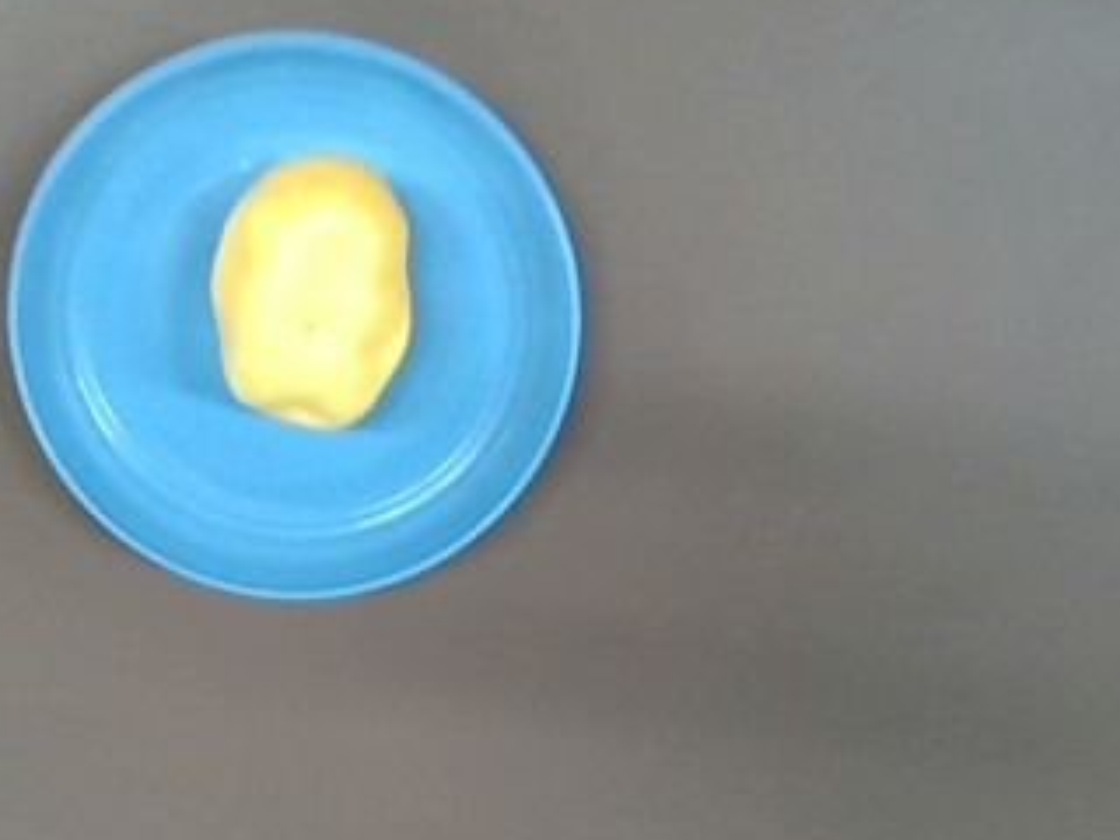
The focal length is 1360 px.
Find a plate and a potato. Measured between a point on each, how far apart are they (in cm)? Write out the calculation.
Plate: pixel (113, 383), depth ~ 48.9 cm
Potato: pixel (313, 292), depth ~ 43.8 cm
Difference across the image ~ 8.0 cm
Depth difference = 48.9 - 43.8 = 5.1 cm
Distance = sqrt(difference across the image**2 + depth difference**2) = sqrt(8.0**2 + 5.1**2) = 9.5 cm
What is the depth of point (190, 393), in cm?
49.3
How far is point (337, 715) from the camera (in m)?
0.534
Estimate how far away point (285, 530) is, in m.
0.503
